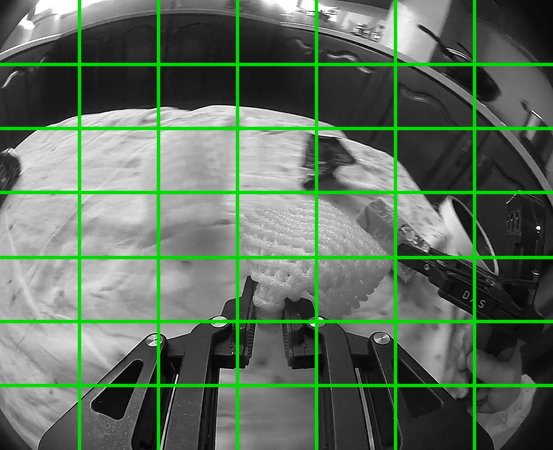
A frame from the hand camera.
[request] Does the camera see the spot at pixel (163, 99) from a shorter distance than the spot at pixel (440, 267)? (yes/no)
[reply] no
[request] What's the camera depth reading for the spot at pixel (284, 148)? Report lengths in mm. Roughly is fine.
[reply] 289
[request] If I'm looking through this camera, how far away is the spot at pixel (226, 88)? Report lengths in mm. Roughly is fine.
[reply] 1211
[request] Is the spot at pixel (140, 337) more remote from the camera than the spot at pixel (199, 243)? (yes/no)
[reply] no
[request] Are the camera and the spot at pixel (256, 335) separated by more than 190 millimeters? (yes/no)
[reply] no
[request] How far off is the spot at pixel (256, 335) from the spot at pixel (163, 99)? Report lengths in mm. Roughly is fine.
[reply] 1446
